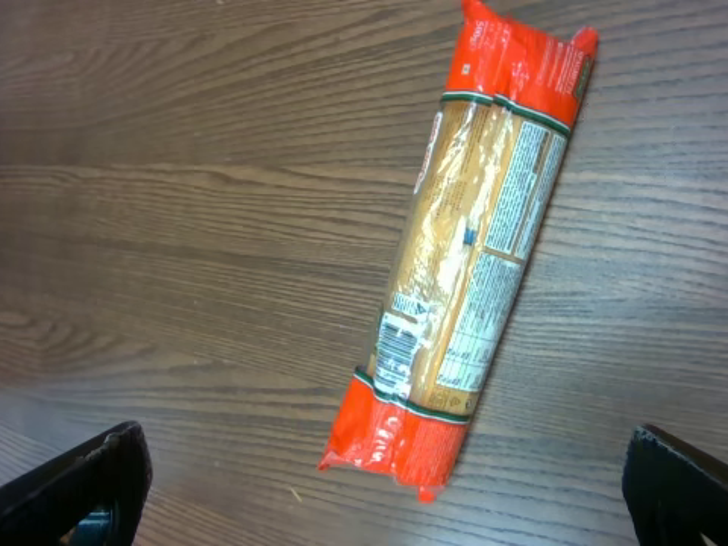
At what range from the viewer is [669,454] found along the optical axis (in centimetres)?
7.8

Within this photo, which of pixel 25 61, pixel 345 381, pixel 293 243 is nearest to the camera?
pixel 345 381

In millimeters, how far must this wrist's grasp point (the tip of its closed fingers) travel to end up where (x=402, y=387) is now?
196

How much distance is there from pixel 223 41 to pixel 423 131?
0.21 metres

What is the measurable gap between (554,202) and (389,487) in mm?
220

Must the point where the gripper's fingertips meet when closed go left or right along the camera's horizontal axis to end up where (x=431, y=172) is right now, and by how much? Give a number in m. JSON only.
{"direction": "right", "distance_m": 0.037}

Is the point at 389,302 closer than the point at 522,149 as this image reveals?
No

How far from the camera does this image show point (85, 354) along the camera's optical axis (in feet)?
1.60

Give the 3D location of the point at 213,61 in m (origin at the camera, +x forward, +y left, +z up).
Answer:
(0.438, 0.133, 0.187)

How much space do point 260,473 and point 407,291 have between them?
0.20 meters

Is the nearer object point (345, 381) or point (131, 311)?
point (345, 381)

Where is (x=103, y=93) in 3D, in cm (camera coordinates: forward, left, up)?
(50.2, 26.2, 18.1)

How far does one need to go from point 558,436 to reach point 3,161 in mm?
641

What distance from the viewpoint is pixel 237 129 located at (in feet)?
1.38

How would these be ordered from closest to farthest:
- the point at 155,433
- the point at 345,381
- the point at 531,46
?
1. the point at 531,46
2. the point at 345,381
3. the point at 155,433

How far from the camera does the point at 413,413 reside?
0.29m

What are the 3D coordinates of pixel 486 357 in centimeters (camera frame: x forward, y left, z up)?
(29.3, -7.4, -5.1)

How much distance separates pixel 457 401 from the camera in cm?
28.9

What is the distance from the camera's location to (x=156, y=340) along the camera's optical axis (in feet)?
1.46

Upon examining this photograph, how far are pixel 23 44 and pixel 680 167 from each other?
675 millimetres

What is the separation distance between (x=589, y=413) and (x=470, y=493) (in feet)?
0.30

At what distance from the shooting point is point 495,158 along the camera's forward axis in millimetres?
273

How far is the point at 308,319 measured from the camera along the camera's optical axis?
376 mm

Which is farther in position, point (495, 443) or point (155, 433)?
point (155, 433)

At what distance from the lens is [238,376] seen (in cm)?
40.3

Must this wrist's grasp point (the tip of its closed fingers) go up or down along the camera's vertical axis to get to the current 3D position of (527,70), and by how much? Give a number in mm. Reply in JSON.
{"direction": "up", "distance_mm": 146}

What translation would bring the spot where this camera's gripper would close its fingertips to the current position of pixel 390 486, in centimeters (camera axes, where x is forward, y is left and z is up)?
(24.3, -1.5, -11.3)
